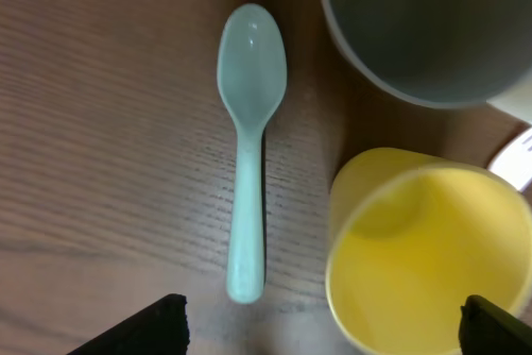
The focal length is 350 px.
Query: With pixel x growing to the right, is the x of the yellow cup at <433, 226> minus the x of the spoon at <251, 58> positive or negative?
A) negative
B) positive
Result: B) positive
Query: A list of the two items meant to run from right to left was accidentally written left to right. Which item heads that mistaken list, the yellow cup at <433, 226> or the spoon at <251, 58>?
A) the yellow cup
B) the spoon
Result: B) the spoon
